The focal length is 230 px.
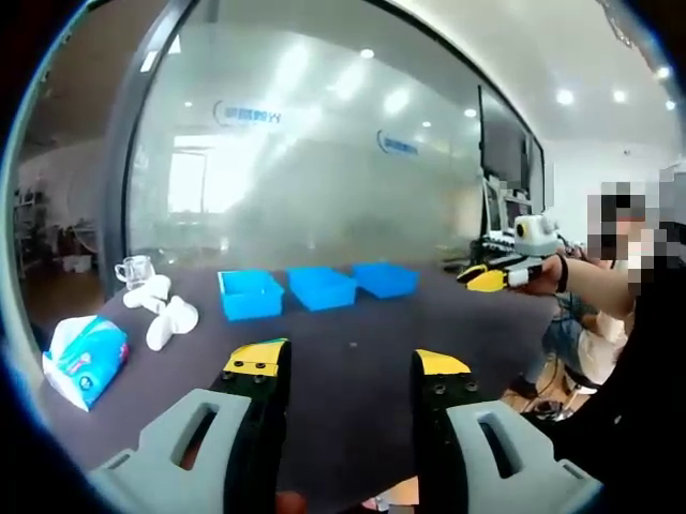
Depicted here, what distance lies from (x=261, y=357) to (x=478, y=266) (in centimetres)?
36.1

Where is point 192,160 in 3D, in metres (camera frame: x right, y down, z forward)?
(-0.492, -0.272, 0.549)

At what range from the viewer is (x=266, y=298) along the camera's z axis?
15.41 inches

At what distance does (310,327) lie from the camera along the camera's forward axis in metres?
0.378

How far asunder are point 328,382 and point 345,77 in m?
1.000

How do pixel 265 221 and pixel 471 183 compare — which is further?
pixel 471 183

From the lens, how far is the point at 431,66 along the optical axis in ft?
3.208

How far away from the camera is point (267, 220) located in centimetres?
71.5

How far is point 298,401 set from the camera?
7.91 inches

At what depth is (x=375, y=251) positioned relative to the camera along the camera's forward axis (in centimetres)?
96.7

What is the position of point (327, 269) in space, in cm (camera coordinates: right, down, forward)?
(-5.9, 5.9, 60.3)

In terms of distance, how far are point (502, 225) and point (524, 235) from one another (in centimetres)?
106.0

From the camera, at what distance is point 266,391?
65 mm

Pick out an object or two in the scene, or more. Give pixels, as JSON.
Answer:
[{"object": "glass cup", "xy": [134, 271]}, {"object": "frosted glass wall", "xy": [322, 161]}, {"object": "tissue pack", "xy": [84, 359]}]

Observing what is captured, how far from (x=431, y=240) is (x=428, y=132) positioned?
1.882ft

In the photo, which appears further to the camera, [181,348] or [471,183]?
[471,183]

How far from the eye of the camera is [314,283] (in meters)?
0.595

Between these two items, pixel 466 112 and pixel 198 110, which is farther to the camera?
pixel 466 112
